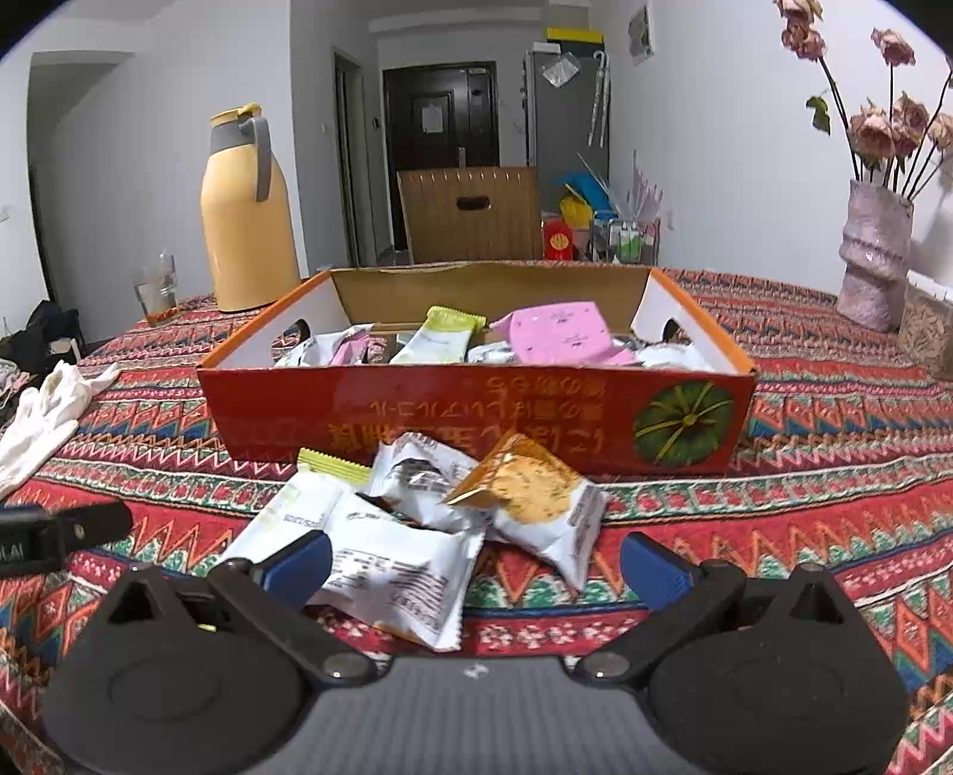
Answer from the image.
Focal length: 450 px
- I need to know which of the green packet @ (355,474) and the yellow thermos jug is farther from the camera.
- The yellow thermos jug.
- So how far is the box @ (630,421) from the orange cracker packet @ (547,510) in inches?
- 2.9 inches.
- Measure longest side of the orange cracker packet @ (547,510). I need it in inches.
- 2.6 inches.
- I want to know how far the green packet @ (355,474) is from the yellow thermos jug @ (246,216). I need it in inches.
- 19.4 inches.
